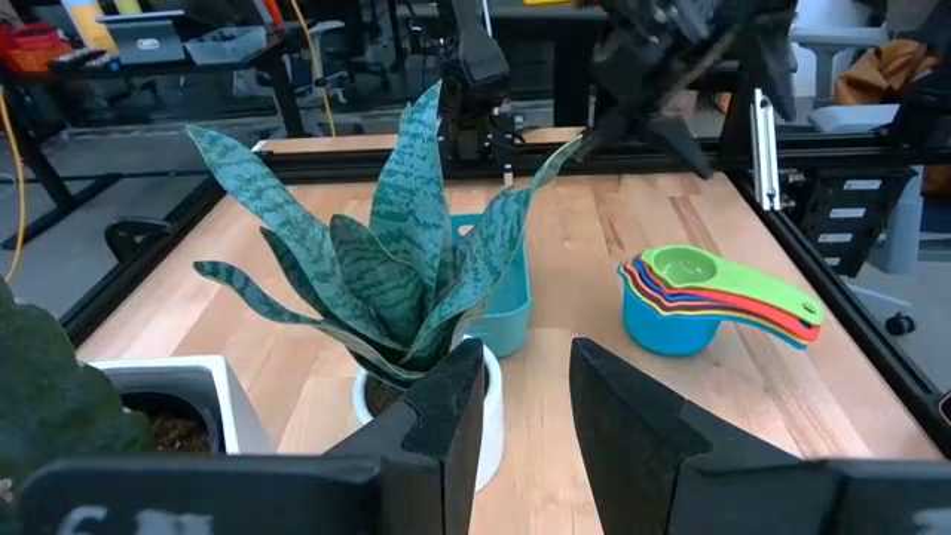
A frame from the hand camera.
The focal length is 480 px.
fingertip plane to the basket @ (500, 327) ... 252 millimetres
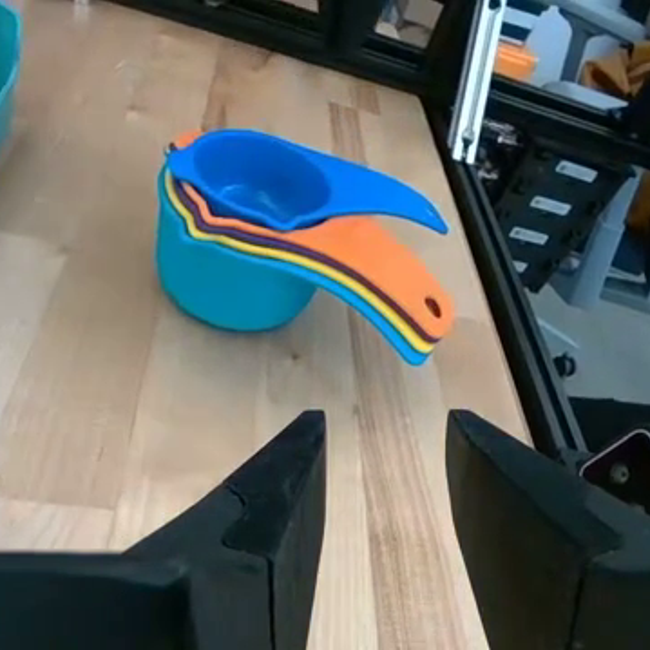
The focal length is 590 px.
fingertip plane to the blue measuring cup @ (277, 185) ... 185 millimetres
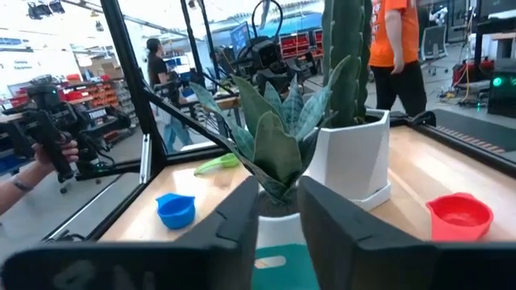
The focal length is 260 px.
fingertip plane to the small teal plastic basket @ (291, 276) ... 118 millimetres
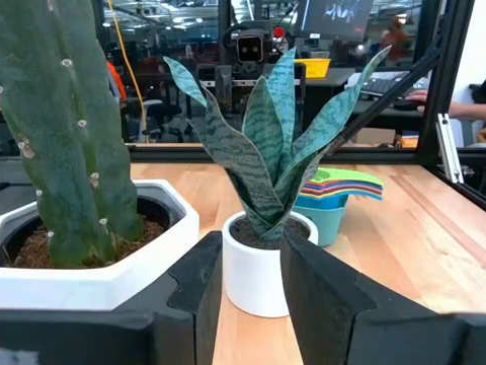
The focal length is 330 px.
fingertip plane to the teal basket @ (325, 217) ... 282 millimetres
